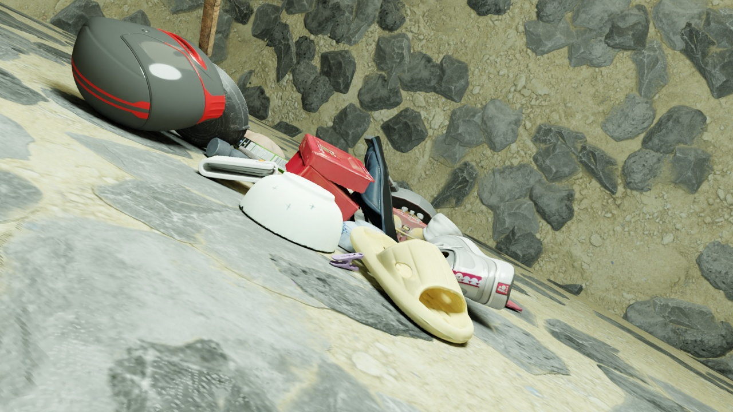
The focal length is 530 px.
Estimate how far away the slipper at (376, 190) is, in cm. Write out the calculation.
Edge pixels: (376, 136), (391, 238)
Physical span across the view ≈ 19.5 cm
Span in the image = √((391 - 376)² + (238 - 136)²) = 103 px
Depth = focal length · physical span / span in the image = 530 · 19.5 / 103 = 100.3 cm
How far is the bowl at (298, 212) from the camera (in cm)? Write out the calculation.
Edge pixels: (248, 189), (341, 235)
Physical span across the view ≈ 14.9 cm
Span in the image = √((341 - 248)² + (235 - 189)²) = 104 px
Depth = focal length · physical span / span in the image = 530 · 14.9 / 104 = 75.9 cm
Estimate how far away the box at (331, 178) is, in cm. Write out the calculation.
Edge pixels: (294, 153), (358, 208)
Physical span across the view ≈ 15.0 cm
Span in the image = √((358 - 294)² + (208 - 153)²) = 84 px
Depth = focal length · physical span / span in the image = 530 · 15.0 / 84 = 94.6 cm
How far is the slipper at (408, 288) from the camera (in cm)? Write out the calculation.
Edge pixels: (365, 226), (462, 343)
Physical span across the view ≈ 20.4 cm
Span in the image = √((462 - 365)² + (343 - 226)²) = 152 px
Depth = focal length · physical span / span in the image = 530 · 20.4 / 152 = 71.1 cm
